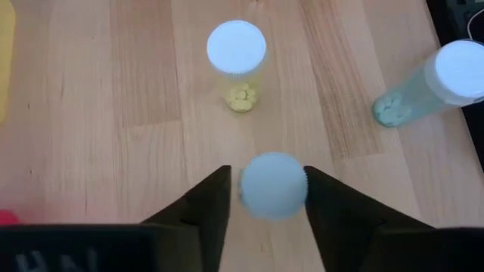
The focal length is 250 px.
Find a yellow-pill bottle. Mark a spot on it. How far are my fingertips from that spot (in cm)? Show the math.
Where the fingertips would meet: pixel (266, 181), depth ≈ 11.0 cm
Yellow-pill bottle: pixel (236, 42), depth ≈ 10.8 cm
Forward = object depth - fingertip depth = 10.8 - 11.0 = -0.2 cm
Right of the fingertips ≈ -1.4 cm
Down from the fingertips ≈ -6.1 cm
Straight-line distance = √(forward² + right² + down²) = √((-0.2)² + (-1.4)² + (-6.1)²) = 6.3 cm
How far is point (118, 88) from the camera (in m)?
0.172
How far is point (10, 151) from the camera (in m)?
0.164
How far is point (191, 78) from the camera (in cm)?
17.2
